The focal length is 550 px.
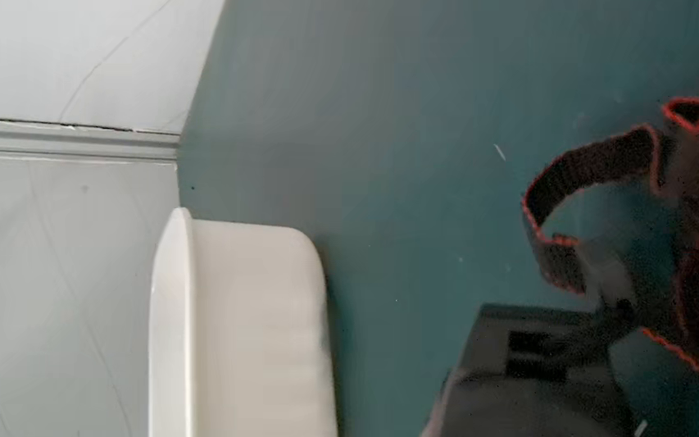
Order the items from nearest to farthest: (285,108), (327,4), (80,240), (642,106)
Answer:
(642,106)
(327,4)
(285,108)
(80,240)

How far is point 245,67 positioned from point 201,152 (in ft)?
0.689

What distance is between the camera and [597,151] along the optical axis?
112 millimetres

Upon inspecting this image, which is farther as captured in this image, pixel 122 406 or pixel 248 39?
pixel 122 406

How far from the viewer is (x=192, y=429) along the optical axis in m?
0.255

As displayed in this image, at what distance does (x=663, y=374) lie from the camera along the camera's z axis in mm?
109

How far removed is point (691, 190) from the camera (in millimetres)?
88

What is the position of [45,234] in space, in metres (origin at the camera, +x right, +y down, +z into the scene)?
(-0.340, 0.015, 0.796)

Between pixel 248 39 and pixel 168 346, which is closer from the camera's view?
pixel 168 346

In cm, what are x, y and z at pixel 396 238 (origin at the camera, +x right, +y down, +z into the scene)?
(2.1, 0.8, 23.6)

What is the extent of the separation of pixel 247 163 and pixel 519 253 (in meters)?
0.363

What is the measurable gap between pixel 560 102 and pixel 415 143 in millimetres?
84

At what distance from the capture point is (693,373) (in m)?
0.101

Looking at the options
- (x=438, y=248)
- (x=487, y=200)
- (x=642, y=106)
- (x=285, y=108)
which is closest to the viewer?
(x=642, y=106)

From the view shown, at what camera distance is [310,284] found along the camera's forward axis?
0.299 m

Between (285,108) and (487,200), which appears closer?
(487,200)

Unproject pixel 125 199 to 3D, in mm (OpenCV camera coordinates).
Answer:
(-269, -25, 829)

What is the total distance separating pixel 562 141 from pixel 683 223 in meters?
0.047

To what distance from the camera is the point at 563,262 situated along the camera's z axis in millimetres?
116

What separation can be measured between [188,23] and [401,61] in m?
0.496

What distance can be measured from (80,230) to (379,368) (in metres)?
0.648

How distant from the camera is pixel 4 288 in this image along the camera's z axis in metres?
0.770

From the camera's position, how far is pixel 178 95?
803mm
